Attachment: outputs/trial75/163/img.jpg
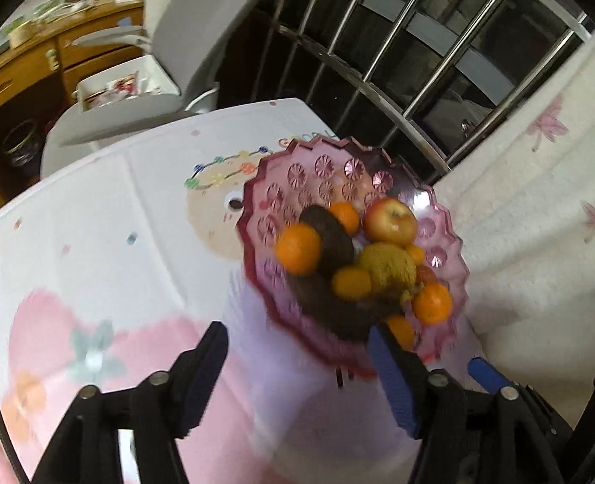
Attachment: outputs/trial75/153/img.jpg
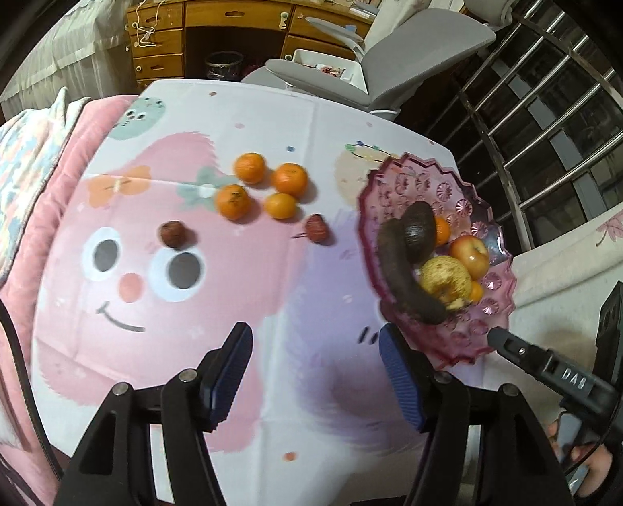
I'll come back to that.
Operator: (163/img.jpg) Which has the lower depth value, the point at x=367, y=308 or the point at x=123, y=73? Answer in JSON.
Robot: {"answer": "point at x=367, y=308"}
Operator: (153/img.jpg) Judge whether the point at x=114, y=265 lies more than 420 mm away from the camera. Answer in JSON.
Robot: {"answer": false}
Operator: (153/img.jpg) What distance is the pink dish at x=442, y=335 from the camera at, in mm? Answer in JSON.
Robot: {"answer_mm": 249}
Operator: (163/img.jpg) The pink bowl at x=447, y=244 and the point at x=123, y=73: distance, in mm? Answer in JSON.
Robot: {"answer_mm": 924}
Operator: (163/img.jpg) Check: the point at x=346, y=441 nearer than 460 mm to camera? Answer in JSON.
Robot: {"answer": true}
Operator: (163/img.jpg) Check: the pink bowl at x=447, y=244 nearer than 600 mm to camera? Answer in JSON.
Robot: {"answer": true}
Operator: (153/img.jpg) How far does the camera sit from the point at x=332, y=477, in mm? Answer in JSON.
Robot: {"answer_mm": 195}
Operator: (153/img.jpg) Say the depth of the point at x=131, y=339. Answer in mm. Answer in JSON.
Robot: {"answer_mm": 200}
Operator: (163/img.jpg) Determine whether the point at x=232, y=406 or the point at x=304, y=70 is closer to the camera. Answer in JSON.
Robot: {"answer": "point at x=232, y=406"}
